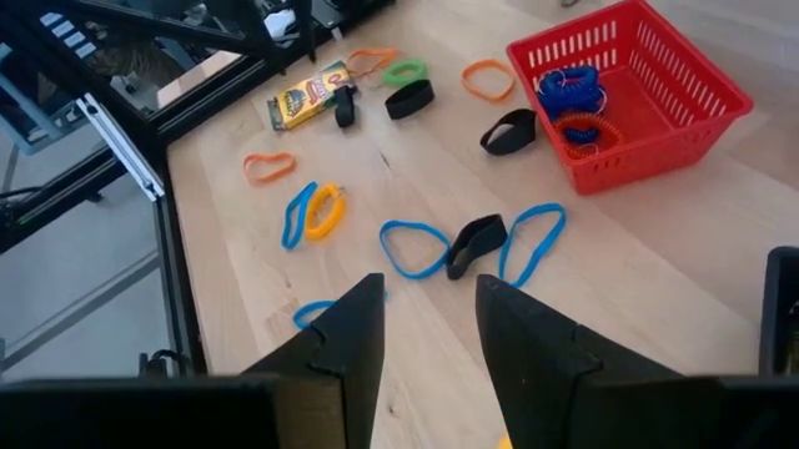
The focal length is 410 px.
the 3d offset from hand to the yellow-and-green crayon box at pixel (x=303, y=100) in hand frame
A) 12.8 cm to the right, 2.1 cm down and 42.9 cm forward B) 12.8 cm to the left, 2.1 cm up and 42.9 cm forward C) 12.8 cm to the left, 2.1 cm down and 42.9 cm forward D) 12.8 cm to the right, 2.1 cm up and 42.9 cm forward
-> B
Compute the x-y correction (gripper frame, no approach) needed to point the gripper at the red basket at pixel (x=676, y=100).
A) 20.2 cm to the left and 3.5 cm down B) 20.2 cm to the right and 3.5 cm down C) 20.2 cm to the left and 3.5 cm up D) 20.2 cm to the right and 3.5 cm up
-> D
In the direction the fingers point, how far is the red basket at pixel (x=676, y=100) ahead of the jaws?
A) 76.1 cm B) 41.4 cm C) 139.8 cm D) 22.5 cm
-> D
